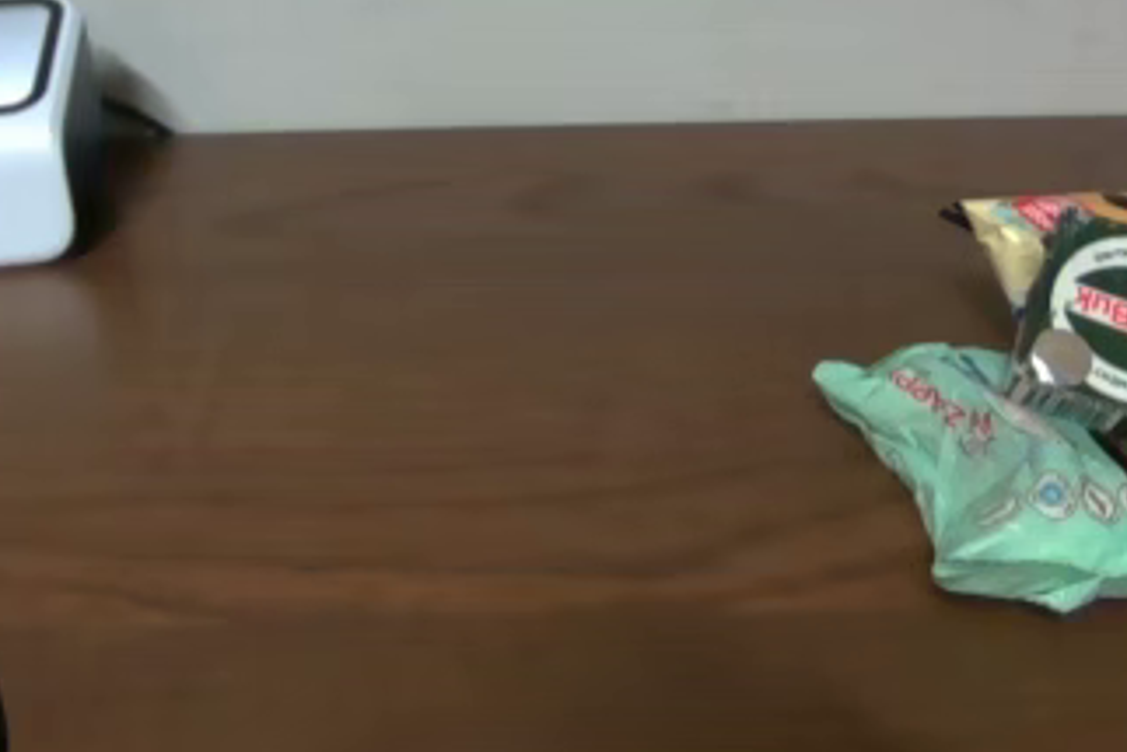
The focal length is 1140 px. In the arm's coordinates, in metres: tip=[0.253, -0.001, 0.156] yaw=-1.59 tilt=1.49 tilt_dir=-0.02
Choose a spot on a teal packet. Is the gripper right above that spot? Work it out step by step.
Teal packet: pixel (1048, 533)
Where the gripper would land: below the image
Error right in the image ≈ 0.132 m
Error up in the image ≈ 0.172 m
Image right, in the arm's axes = (cos(yaw), sin(yaw)) = (cos(-1.59), sin(-1.59)) = (-0.019, -1.000)
Image up, in the arm's axes = (-sin(yaw), cos(yaw)) = (1.000, -0.019)
Move = error right * image right + error up * image up = 0.132 * (-0.019, -1.000) + 0.172 * (1.000, -0.019) = (0.169, -0.135) m
Goal = tip + move = (0.253, -0.001) + (0.169, -0.135) = (0.422, -0.136) m
Distance to move = sqrt(0.169^2 + (-0.135)^2) = 0.216 m
Lined up (within 0.02 m)? 0.216 >= 0.02, so no
